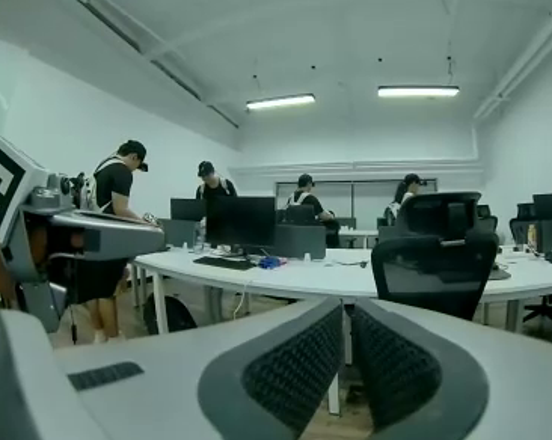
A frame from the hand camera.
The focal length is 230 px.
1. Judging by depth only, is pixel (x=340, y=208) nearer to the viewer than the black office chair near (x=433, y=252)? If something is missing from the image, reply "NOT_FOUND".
nope
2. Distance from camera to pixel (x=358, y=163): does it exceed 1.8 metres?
yep
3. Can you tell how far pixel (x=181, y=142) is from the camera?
approx. 4.21 metres
